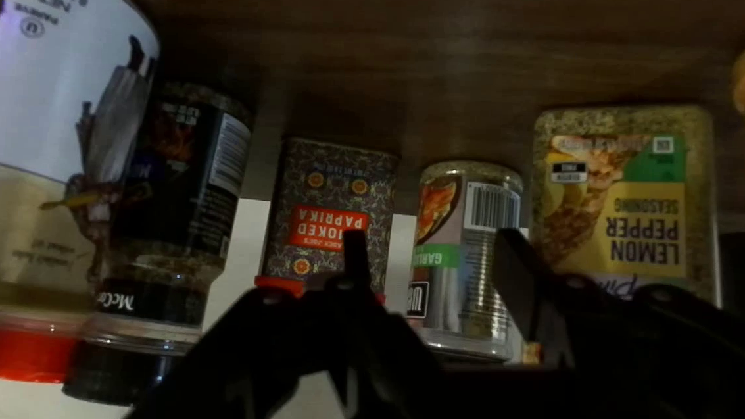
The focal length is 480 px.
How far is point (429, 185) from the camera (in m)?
0.26
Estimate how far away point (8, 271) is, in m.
0.13
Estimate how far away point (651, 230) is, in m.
0.15
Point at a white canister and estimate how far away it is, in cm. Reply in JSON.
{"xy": [41, 46], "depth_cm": 13.6}
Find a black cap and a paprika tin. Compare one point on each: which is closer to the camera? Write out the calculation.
Black cap: pixel (114, 373), depth: about 18.3 cm
Paprika tin: pixel (333, 192), depth: about 24.4 cm
Compare the depths: 18.3 < 24.4
Answer: black cap
